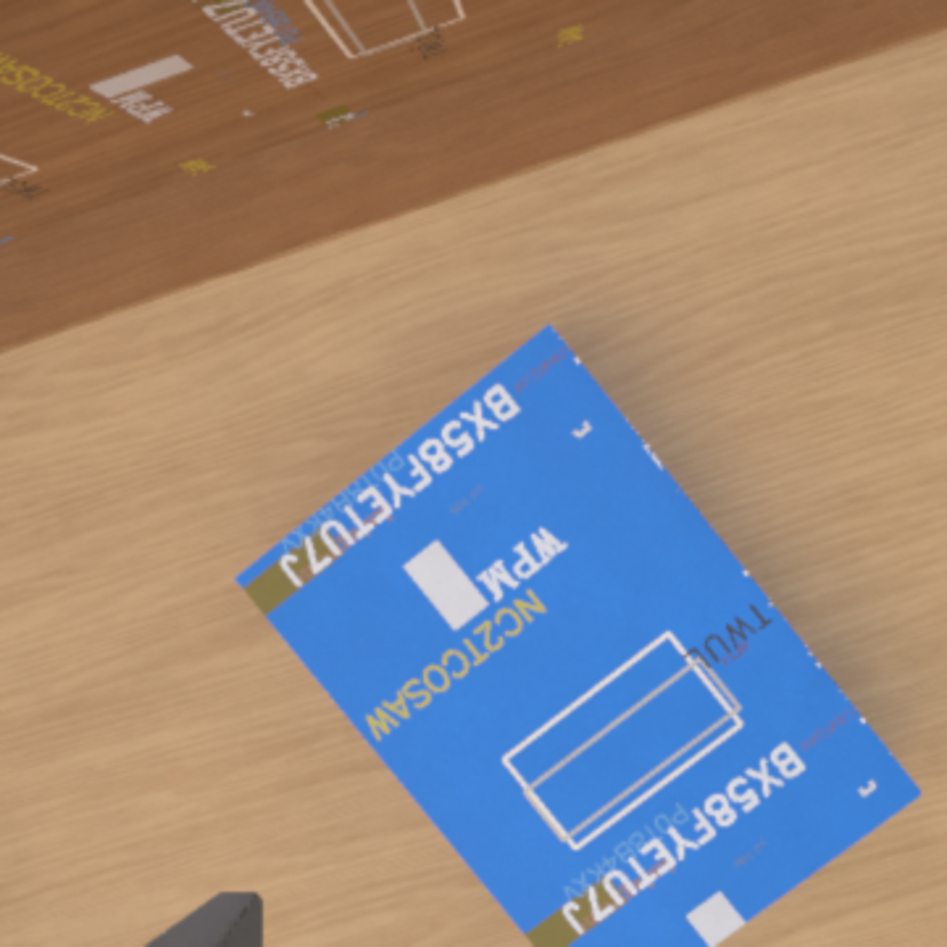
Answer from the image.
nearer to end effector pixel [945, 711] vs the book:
The book.
